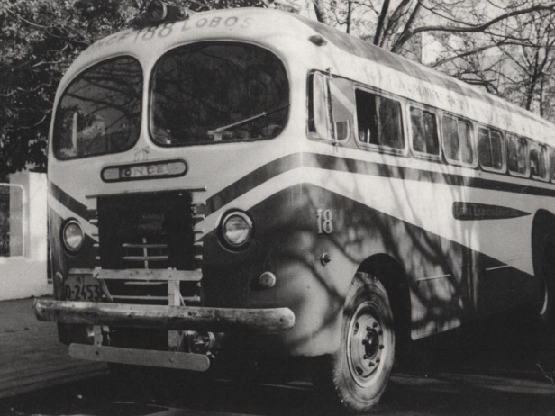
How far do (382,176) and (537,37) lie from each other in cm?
1397

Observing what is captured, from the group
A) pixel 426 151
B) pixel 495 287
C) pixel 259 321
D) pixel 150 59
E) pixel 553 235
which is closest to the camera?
pixel 259 321

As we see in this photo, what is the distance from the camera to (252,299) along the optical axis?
5.09m

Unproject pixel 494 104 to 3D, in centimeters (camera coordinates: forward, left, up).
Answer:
(907, -266, 128)

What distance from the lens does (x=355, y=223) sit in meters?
5.63

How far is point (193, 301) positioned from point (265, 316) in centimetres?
64

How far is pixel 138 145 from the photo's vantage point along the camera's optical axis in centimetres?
568

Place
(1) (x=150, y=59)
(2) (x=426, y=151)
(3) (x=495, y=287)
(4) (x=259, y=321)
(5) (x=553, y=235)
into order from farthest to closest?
(5) (x=553, y=235) > (3) (x=495, y=287) > (2) (x=426, y=151) > (1) (x=150, y=59) > (4) (x=259, y=321)

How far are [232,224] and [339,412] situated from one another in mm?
1686

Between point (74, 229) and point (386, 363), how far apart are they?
2.71 metres

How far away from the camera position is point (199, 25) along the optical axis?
566 centimetres

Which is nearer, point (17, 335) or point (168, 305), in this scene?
point (168, 305)

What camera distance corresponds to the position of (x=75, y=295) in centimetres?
584

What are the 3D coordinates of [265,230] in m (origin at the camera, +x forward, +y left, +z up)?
(5.12, 0.08, -0.15)

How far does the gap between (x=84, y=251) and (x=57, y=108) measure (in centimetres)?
138

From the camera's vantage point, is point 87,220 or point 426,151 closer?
point 87,220

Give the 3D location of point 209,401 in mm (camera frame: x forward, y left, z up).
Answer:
(6189, 563, -1601)

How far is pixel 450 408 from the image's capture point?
5759 mm

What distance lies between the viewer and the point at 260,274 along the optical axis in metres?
5.08

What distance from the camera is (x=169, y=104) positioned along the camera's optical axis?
5625mm

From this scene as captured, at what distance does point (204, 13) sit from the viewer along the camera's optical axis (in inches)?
230

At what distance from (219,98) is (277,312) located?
1.64m

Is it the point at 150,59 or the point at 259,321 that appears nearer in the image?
the point at 259,321
